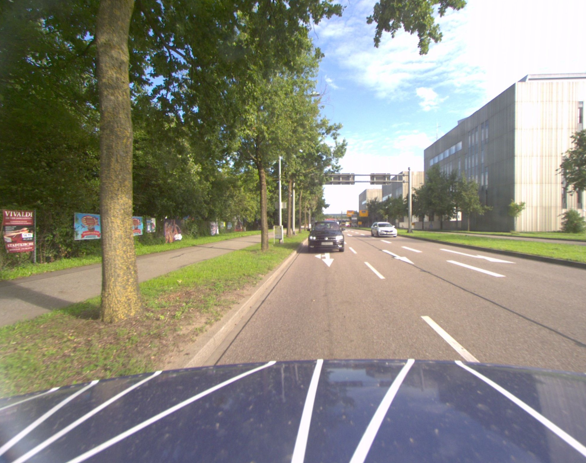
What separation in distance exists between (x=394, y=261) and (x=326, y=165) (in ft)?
47.4

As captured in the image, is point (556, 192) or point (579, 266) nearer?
point (579, 266)

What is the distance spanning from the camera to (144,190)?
19896 millimetres

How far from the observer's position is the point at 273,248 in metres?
16.2

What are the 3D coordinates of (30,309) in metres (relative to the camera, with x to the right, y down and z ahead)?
(-4.71, 1.42, 5.47)

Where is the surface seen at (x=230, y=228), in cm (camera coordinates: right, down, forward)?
(-927, -50, 4246)

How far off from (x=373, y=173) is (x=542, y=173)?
3183cm

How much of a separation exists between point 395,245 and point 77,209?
16671 mm

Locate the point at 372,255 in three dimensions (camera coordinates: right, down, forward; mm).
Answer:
(3991, 1162, 12941)

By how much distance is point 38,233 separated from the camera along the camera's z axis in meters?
9.30

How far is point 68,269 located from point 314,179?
18.7 metres

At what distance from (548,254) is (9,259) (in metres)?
17.7

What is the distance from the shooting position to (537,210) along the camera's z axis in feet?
125

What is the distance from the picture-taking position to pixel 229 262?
10.7 meters

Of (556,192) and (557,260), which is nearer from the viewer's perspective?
(557,260)

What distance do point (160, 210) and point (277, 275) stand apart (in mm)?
13273

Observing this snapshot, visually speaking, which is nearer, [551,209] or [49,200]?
[49,200]

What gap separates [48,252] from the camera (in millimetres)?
9991

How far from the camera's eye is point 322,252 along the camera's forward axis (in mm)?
14500

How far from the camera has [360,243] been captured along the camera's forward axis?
63.3 feet

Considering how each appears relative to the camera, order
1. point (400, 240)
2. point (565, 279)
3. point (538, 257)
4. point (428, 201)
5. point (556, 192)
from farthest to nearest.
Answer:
point (428, 201)
point (556, 192)
point (400, 240)
point (538, 257)
point (565, 279)

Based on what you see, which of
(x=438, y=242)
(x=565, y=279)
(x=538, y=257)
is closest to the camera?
(x=565, y=279)

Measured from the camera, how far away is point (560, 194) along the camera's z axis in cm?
3745
